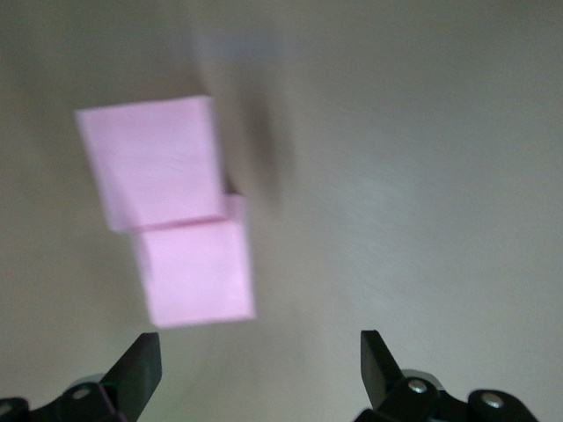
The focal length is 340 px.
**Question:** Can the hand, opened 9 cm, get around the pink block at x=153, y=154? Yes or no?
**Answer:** Yes.

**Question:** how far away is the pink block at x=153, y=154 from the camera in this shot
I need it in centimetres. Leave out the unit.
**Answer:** 17.0

